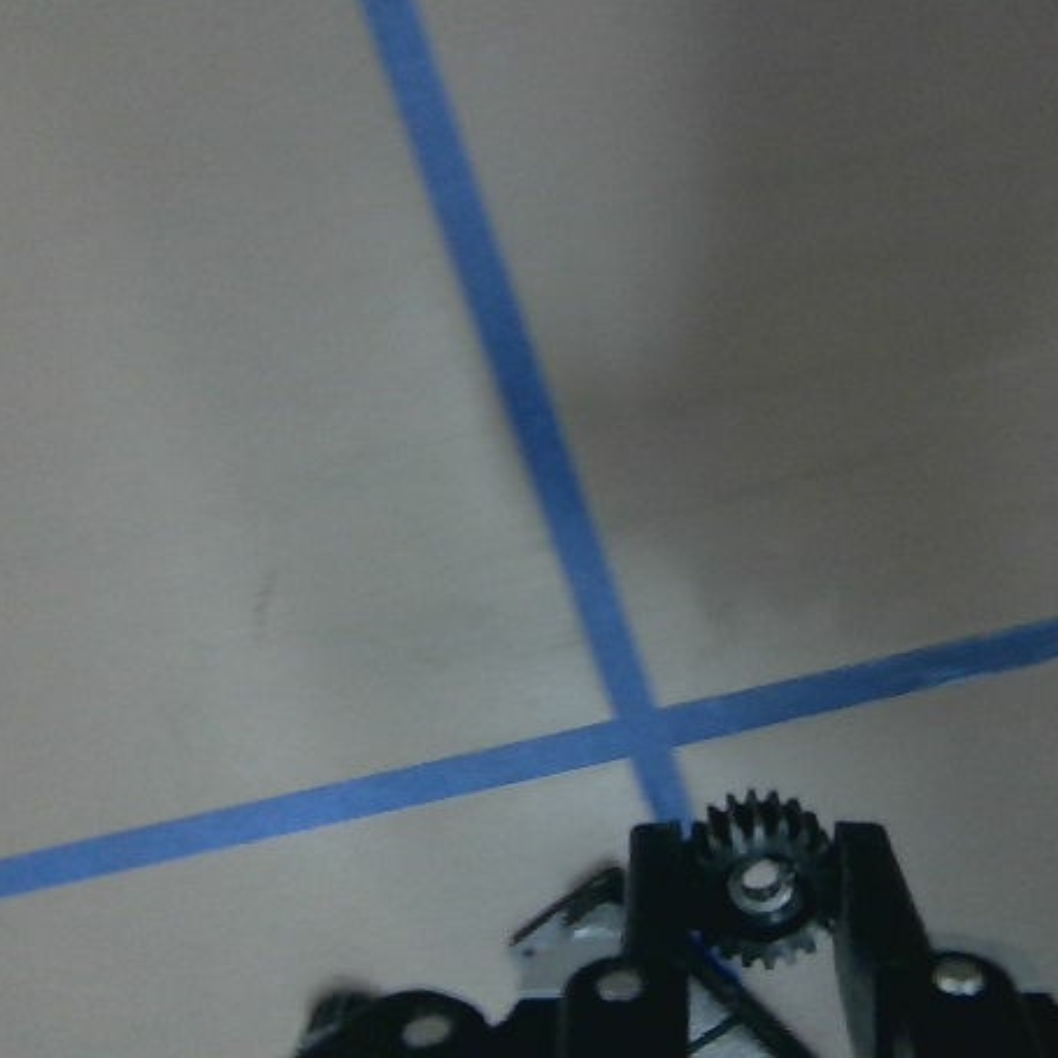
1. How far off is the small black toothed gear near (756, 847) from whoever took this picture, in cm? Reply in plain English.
The depth of the small black toothed gear near (756, 847) is 15.4 cm.
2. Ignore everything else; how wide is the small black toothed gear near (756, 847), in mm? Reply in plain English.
The small black toothed gear near (756, 847) measures 19 mm across.
